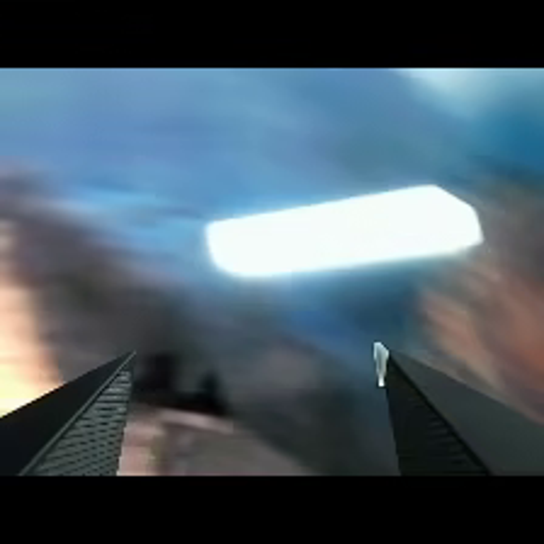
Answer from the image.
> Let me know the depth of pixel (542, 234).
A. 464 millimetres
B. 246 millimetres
A.
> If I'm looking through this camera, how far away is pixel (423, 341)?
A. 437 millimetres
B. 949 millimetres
A.
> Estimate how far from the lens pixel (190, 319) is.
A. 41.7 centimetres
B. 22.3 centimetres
A.
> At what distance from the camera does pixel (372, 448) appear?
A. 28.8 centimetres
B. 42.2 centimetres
B.
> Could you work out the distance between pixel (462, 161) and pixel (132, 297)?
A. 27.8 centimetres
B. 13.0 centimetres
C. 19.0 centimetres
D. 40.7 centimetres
A.
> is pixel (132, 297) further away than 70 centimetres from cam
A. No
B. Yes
A.
